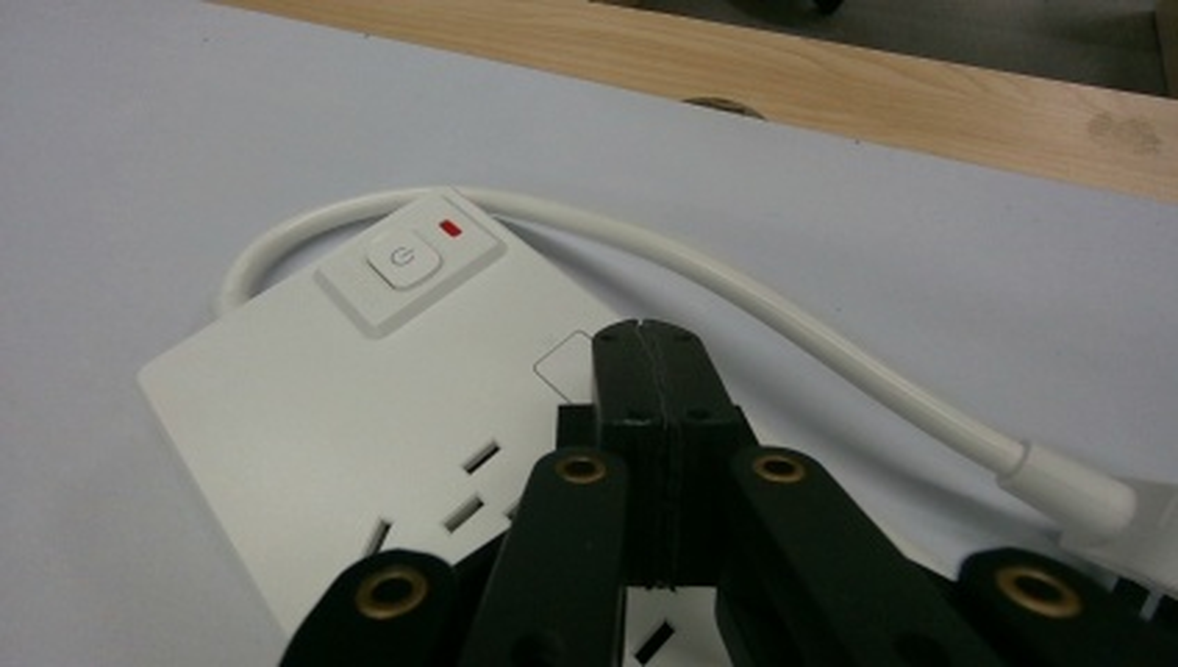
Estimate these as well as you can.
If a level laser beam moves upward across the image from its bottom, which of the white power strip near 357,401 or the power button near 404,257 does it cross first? The white power strip
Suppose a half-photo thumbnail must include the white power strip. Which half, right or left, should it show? Left
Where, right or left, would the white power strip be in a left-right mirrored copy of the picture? Right
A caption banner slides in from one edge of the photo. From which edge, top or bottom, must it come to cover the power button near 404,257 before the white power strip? Top
